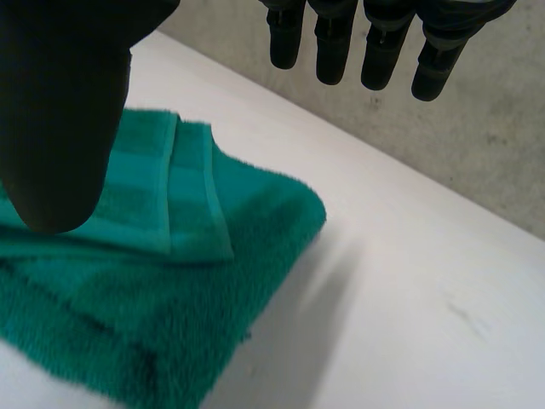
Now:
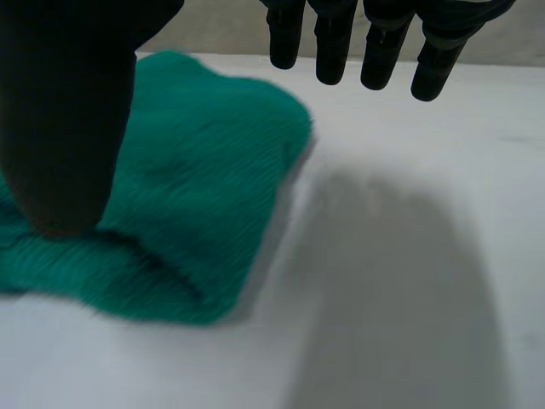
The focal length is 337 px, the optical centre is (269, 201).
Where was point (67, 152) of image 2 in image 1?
on the gripper
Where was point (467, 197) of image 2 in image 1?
[396, 378]
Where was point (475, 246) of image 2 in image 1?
out of view
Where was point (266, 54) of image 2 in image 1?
[273, 89]
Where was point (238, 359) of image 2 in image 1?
out of view
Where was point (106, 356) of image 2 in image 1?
out of view
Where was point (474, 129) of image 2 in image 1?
[427, 280]
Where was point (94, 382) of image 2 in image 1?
out of view
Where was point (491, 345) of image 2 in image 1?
out of view
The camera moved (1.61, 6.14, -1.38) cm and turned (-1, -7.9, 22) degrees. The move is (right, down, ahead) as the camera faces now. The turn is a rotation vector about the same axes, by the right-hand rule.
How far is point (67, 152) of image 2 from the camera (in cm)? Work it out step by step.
In image 1: it moves with the camera, so can't triangulate
Estimated depth ~ 7.4 cm
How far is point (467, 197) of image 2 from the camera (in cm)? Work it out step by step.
In image 1: (396, 378)
Lens distortion: small
Without the rotation = (396, 378) rotated by (1, 7.9, -22) degrees = (512, 311)
Disparity in y = 311 - 197 = 114 px
Pixels from centre = 311 - 201 = 110 px
Depth = (focal length * move down - pixels from centre * move ahead) / disparity = (337 * 6.14 - 110 * (-1.38)) / 114 = (2069.18 - (-151.8)) / 114 = 2220.98 / 114 = 19.5 cm
